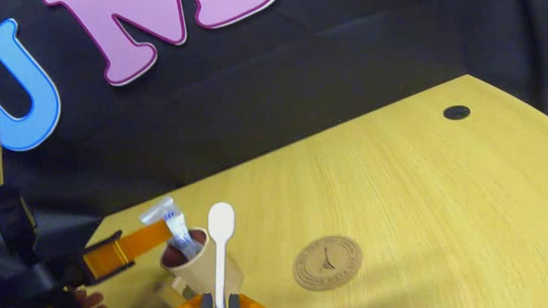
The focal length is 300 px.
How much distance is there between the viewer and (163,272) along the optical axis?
1.440ft

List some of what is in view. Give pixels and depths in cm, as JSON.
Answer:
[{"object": "cup", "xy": [194, 271], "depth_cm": 30.5}]

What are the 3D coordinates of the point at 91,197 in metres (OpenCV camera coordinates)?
(-0.473, 0.129, 0.646)

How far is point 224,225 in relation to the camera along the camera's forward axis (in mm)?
152

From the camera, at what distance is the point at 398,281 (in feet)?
0.90

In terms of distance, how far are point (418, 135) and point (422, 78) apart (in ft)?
0.60

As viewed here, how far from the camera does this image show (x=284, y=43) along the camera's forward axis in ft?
1.61

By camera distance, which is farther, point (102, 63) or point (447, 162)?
point (102, 63)

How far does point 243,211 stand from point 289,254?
0.518 ft

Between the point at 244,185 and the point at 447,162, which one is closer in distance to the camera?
the point at 447,162

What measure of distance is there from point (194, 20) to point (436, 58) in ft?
1.62

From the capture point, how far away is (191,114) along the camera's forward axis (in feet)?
1.81

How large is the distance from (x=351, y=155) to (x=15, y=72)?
69.4 centimetres

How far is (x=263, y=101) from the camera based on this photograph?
56.0 cm

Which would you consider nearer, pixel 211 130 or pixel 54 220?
pixel 211 130

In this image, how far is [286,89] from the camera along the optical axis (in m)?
0.55

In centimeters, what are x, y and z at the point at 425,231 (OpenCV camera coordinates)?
(19.2, 10.1, 31.4)

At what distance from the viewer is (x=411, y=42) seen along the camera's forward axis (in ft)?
1.64
